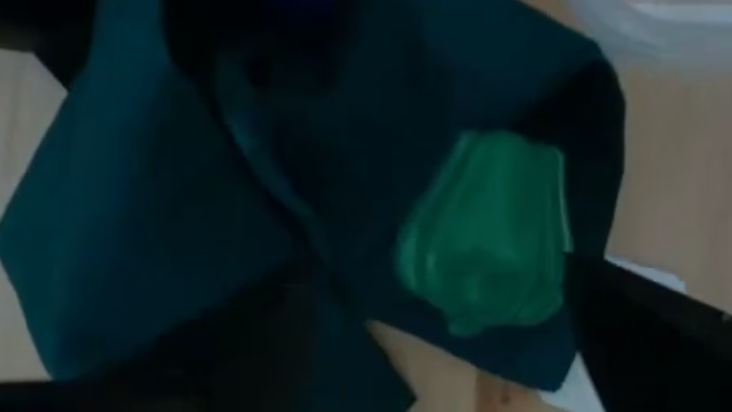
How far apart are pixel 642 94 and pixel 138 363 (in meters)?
0.16

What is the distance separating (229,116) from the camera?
0.467 ft

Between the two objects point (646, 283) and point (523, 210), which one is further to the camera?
point (523, 210)

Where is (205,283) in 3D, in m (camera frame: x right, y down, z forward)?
(-0.048, 0.023, 0.161)

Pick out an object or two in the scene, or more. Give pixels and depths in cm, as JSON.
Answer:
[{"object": "teal cloth", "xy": [149, 249], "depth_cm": 14.8}]

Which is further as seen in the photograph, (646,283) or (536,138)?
(536,138)

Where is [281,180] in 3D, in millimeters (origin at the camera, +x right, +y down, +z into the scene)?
(-24, -7, 153)

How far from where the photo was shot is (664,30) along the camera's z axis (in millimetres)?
165

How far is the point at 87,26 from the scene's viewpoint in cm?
19.0

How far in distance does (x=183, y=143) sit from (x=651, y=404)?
0.375ft

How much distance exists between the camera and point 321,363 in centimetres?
17.2

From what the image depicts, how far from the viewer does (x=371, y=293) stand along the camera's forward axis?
0.17 meters

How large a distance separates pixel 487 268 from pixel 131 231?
9.4cm

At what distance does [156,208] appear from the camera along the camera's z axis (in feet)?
0.47

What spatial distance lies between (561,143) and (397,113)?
5.0 cm

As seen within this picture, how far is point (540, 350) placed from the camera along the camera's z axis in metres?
0.16

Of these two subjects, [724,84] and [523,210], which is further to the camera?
[724,84]

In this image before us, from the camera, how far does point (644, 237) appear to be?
16.3cm
